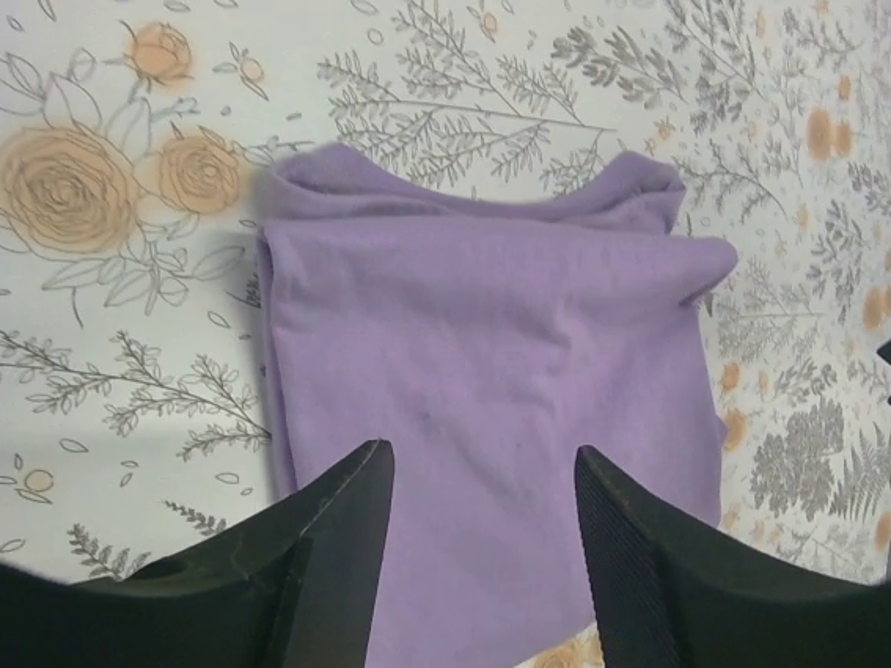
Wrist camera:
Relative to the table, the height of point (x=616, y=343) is 3 cm.
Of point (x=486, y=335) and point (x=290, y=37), point (x=486, y=335) is higher.
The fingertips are 12 cm off the table.
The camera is 24 cm above the table.
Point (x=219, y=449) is 0 cm above the table.
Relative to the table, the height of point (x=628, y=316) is 3 cm.
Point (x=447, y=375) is 2 cm above the table.
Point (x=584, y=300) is 4 cm above the table.
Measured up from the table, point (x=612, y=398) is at 3 cm.
